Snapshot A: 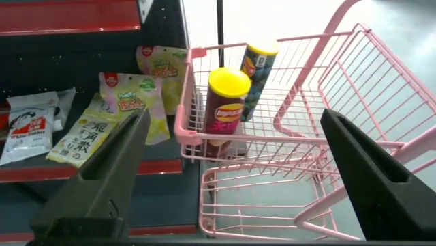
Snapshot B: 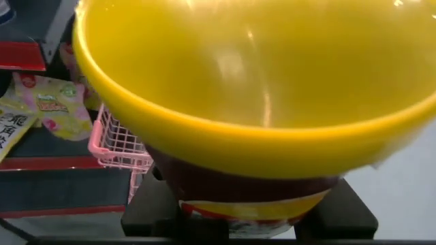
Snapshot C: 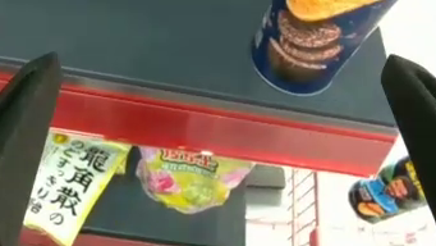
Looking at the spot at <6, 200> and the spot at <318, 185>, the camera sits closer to the spot at <6, 200>.
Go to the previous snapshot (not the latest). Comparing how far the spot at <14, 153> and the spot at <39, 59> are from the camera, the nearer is the spot at <39, 59>.
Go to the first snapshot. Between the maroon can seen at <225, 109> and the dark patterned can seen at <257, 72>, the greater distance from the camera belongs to the dark patterned can.
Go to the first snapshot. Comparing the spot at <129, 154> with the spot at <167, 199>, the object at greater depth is the spot at <167, 199>.
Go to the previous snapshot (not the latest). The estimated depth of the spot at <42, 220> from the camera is 38.9 inches.
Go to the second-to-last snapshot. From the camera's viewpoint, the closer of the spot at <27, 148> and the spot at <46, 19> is the spot at <46, 19>.
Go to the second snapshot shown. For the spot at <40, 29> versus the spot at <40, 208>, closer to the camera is the spot at <40, 29>.
